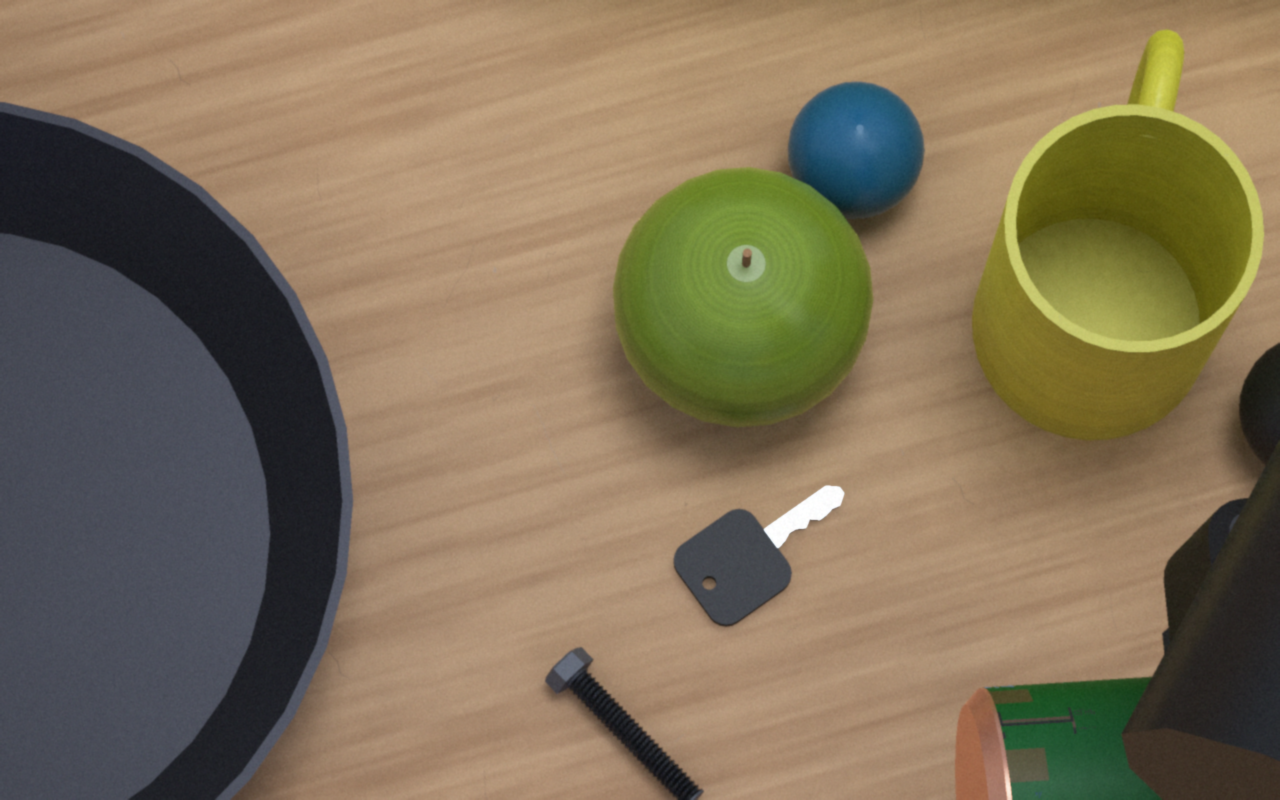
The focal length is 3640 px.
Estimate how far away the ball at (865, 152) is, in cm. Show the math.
True span ≈ 3.9 cm
Edge pixels: (805, 105), (911, 188)
Apparent span = sqrt((911 - 805)^2 + (188 - 105)^2) = 135 px
Distance = focal length * true span / apparent span = 3640 * 3.9 / 135 = 105.2 cm
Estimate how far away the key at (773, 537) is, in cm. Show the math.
True span ≈ 5.3 cm
Edge pixels: (693, 594), (841, 490)
Apparent span = sqrt((841 - 693)^2 + (594 - 490)^2) = 181 px
Distance = focal length * true span / apparent span = 3640 * 5.3 / 181 = 106.6 cm
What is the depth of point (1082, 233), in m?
1.068
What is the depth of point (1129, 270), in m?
1.065
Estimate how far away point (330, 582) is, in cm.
100.2
